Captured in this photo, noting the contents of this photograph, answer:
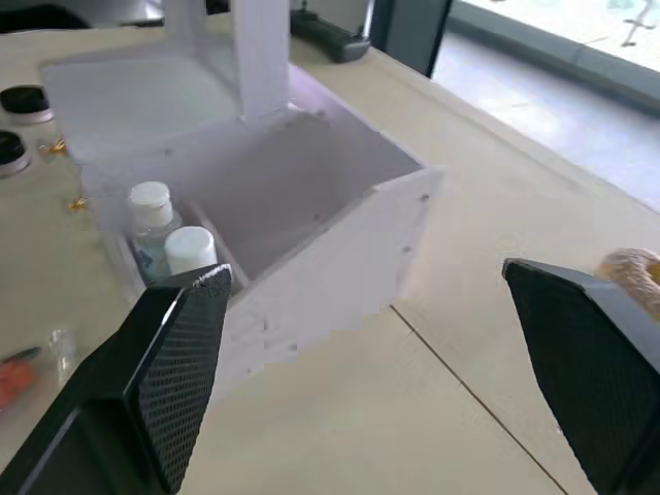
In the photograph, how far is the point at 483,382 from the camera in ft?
1.005

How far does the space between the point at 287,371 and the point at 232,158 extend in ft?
0.523

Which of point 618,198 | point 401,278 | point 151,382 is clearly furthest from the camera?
point 618,198

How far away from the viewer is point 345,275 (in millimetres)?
266

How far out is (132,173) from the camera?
0.258 metres

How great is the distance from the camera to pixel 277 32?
0.837ft

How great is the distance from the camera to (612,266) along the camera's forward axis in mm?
354

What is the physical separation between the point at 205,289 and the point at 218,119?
0.748 feet

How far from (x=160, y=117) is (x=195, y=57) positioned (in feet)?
0.379

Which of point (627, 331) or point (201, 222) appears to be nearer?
point (627, 331)

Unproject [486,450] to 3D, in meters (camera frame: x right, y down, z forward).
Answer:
(0.104, 0.139, 0.270)

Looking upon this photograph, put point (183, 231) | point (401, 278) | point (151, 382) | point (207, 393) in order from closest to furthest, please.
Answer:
point (151, 382)
point (207, 393)
point (183, 231)
point (401, 278)

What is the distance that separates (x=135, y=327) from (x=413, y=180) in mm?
200

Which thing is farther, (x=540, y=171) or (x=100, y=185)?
(x=540, y=171)

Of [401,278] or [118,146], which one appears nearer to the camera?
[118,146]

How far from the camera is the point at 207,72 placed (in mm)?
344

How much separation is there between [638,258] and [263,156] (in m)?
0.344

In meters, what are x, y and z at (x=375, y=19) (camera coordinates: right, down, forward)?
(0.099, -0.502, 0.897)

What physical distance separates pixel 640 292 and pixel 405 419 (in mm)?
224

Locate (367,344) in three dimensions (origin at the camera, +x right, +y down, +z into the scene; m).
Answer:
(0.028, 0.079, 0.317)

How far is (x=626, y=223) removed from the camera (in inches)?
18.76

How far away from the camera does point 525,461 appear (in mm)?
267

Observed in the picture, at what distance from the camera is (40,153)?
0.438 metres
